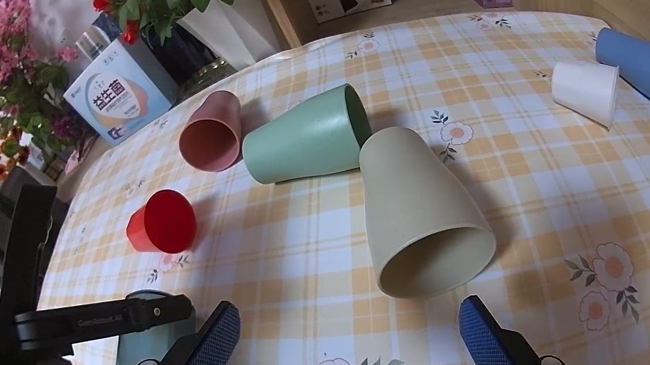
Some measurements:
To reach the green cup near column 320, row 137, which vertical direction in the picture must the beige cup near column 440, row 225 travel? -> Up.
answer left or right: which way must the beige cup near column 440, row 225 move to be horizontally centred in the image? -> Left.
To bring the white cup near column 582, row 86 over to the beige cup near column 440, row 225, does the robot need to move it down or up in the image? -> Down.
Assuming the camera doesn't move, which way should the white cup near column 582, row 86 be pushed sideways so it sits in the horizontal centre of the image? -> Left.
If the robot picked up the white cup near column 582, row 86, which way would it have to carry it in the image to reach the red cup near column 164, row 223, down or up? -> Down.
to bring the beige cup near column 440, row 225 to the red cup near column 164, row 223, closer to camera or farther from camera? -> Farther.
If a person carried the green cup near column 320, row 137 to the beige cup near column 440, row 225, would they be moving it farther from the camera or closer to the camera? -> Closer.
Horizontally in the photo, is the path from the red cup near column 164, row 223 to the white cup near column 582, row 86 to the right or to the left? -> Right.
